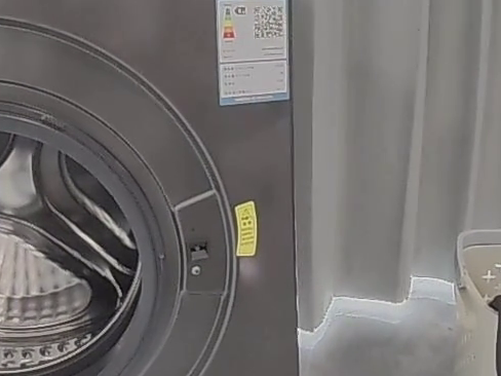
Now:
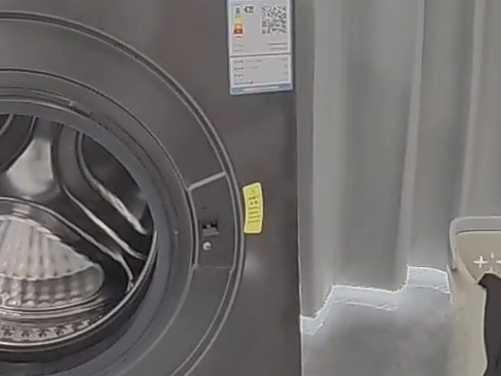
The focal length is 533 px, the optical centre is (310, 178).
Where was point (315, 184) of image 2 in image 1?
[315, 193]
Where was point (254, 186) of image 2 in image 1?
[246, 205]
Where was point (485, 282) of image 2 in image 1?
[496, 303]
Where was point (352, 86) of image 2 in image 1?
[353, 90]
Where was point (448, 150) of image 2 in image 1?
[452, 156]
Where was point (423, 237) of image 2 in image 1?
[427, 247]
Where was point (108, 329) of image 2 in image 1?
[92, 356]
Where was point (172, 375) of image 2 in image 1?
out of view
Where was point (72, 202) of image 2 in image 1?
[56, 217]
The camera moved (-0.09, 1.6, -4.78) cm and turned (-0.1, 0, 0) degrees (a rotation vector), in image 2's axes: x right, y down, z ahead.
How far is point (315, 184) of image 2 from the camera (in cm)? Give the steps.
Same point in image 1: (315, 193)
Lens distortion: small
Without the rotation = (315, 193) rotated by (0.1, 0, 0) degrees = (315, 192)
Disparity in y = 192 − 184 = 8 px, too small to triangulate
Depth ≈ 108.9 cm
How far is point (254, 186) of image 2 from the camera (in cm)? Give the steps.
Same point in image 1: (246, 205)
Lens distortion: small
Without the rotation = (246, 205) rotated by (0.1, 0, 0) degrees = (246, 204)
Disparity in y = 204 − 186 = 18 px
Pixels from centre = 204 − 178 = 26 px
Depth = (focal length × move down − pixels from centre × move ahead) ÷ disparity = (533 × 1.6 − 26 × (-4.78)) ÷ 18 = (852.8 − (-124.28)) ÷ 18 = 977.08 ÷ 18 = 54.3 cm
